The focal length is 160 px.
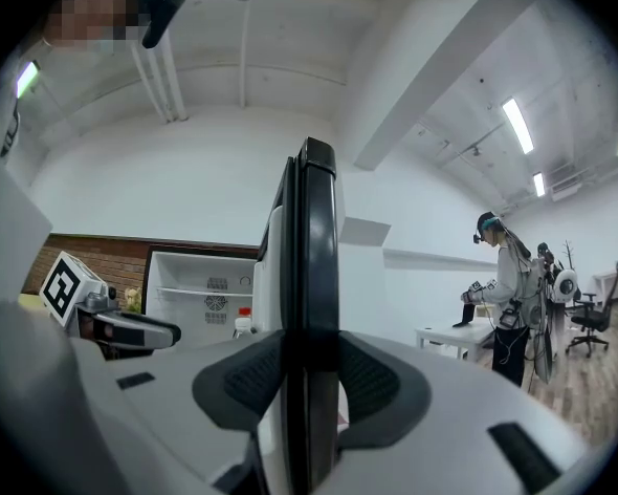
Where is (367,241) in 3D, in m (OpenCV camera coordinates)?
(0.471, -0.049, 1.234)

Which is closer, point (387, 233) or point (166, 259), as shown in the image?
point (166, 259)

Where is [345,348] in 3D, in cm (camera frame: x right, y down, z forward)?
(2.3, 6.5, 8.9)

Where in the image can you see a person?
(508, 291)

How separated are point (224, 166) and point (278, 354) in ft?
5.015

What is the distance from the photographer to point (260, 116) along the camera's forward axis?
1.464 meters

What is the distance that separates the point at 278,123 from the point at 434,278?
2416 mm

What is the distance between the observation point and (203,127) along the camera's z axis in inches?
49.57

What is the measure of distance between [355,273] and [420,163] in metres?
2.075

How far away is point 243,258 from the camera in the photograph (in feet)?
1.655

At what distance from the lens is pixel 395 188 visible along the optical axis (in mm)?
1480

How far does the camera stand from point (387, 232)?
1202 millimetres

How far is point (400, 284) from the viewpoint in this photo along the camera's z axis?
4.164 ft

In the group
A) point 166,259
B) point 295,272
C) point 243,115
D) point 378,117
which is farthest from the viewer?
point 243,115

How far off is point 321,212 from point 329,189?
2.2 cm

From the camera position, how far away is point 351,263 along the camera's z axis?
1.164 m

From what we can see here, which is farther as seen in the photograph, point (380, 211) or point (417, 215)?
point (417, 215)

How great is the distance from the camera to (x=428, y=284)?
4.541 feet

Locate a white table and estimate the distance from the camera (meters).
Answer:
(449, 337), 0.808 meters
